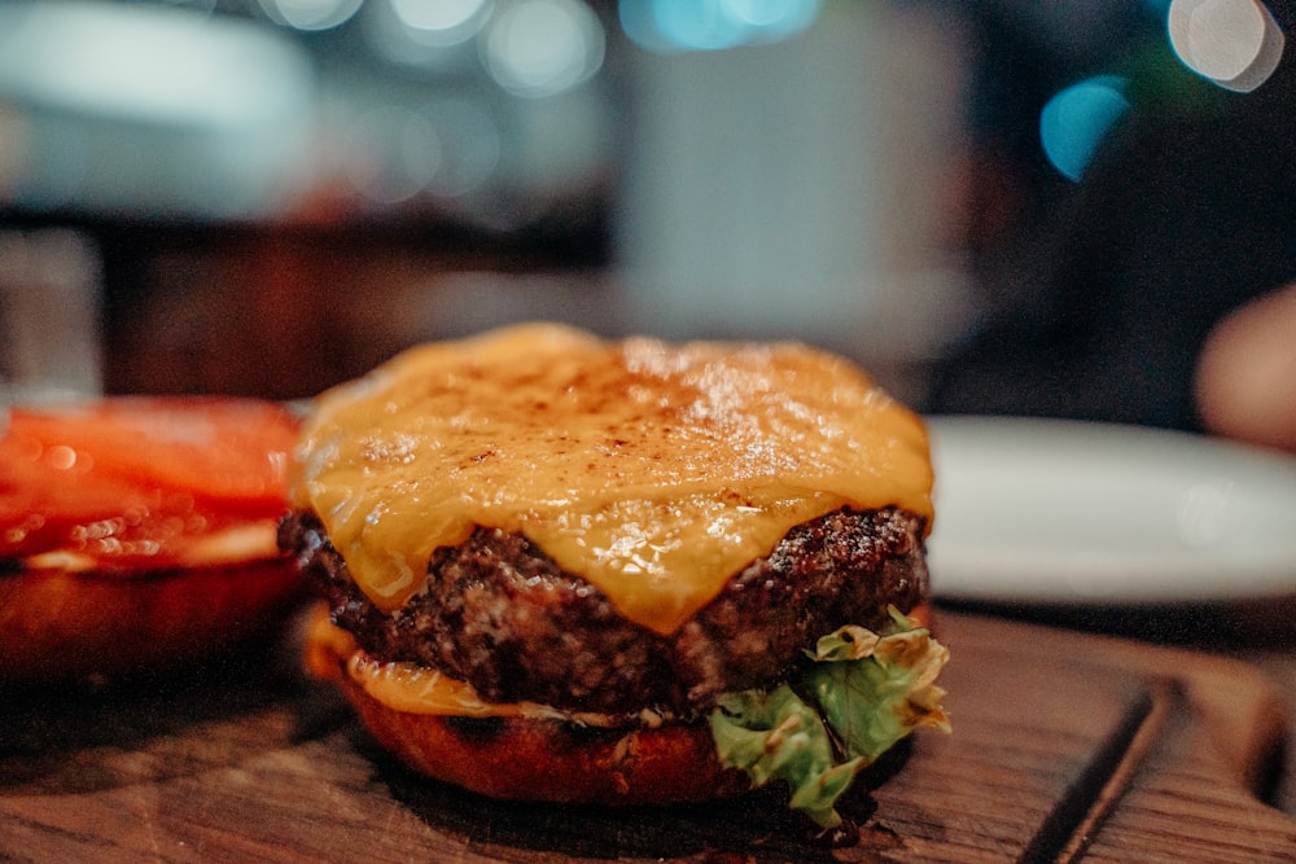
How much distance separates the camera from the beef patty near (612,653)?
Around 21 centimetres.
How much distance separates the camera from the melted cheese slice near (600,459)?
Around 23 centimetres.
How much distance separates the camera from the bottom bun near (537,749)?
Around 22 centimetres.
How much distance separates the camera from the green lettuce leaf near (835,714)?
Around 22 centimetres.
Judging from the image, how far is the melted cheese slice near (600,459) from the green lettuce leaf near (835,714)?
Around 6 centimetres.
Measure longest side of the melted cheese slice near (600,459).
Around 11 centimetres.
